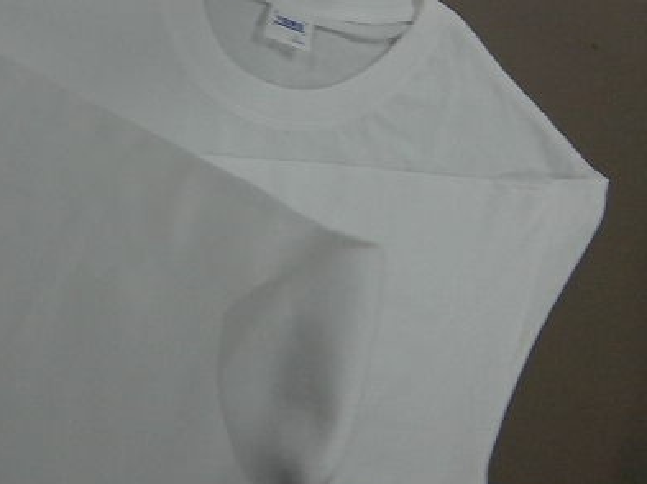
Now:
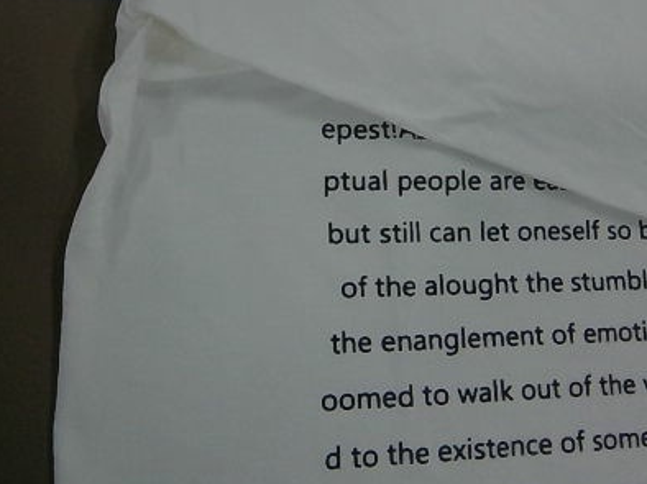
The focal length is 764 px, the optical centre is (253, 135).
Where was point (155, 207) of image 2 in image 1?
out of view
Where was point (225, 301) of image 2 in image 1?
out of view
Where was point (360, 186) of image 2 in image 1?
out of view
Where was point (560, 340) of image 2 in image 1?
out of view
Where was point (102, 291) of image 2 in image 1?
out of view
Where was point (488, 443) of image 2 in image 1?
out of view
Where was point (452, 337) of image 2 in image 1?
out of view
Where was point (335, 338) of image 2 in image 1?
out of view
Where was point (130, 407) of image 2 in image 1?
out of view
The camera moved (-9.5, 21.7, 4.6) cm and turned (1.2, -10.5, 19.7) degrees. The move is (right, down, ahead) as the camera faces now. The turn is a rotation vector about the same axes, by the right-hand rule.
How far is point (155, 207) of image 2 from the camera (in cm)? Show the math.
In image 1: out of view, so can't triangulate
Depth: about 30.9 cm
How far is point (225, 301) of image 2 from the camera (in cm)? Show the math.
In image 1: out of view, so can't triangulate
Depth: about 30.8 cm
